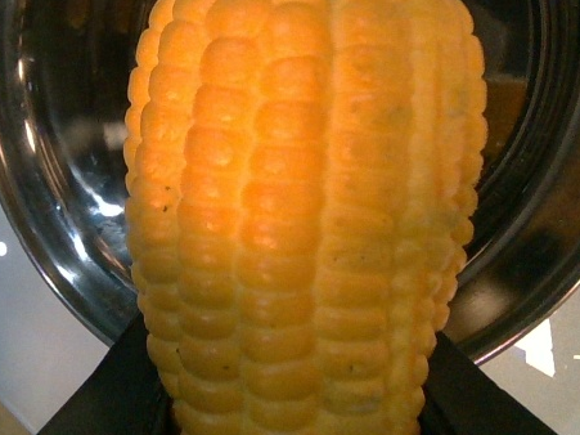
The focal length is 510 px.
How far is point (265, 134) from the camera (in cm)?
6.3
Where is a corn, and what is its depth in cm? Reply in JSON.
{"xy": [306, 124], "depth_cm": 6.2}
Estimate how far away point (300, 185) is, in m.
0.062
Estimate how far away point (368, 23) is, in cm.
6.3
